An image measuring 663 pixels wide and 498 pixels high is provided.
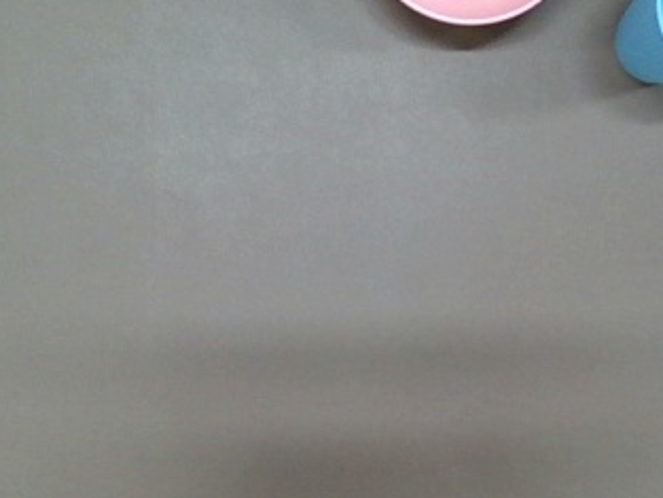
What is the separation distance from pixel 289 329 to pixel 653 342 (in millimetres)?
246

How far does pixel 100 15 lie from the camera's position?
537 millimetres

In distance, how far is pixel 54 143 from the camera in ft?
1.78

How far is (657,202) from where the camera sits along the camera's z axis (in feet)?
1.78

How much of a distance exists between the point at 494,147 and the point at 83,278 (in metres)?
0.28

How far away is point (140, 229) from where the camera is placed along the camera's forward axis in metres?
0.55

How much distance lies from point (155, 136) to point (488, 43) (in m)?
0.22

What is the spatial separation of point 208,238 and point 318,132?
0.10 m

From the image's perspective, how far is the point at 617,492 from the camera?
0.55 m

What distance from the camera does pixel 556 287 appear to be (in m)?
0.55

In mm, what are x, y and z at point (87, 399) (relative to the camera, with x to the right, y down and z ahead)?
(-165, 102, 551)

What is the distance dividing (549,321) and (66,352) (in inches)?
12.81

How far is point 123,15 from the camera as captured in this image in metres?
0.54

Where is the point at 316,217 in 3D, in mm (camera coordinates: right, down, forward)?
(-10, -20, 543)

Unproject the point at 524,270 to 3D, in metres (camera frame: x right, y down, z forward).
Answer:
(0.128, 0.015, 0.545)

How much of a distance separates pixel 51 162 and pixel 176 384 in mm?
168

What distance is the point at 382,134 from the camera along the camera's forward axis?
0.54 meters

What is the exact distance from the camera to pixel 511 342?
1.797 feet
